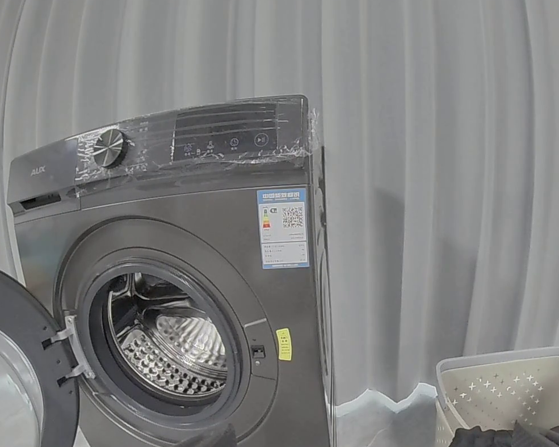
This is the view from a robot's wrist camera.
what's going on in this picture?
a dark grey front-loading washing machine stands with its door open in front of a pale curtain, with a light-coloured basket holding something dark off to the right.

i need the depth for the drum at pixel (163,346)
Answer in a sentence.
The camera is 75.4 centimeters from the drum at pixel (163,346).

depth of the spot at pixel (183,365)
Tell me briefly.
Looks like 71.2 centimeters.

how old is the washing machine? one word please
unknown

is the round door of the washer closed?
no, it's open

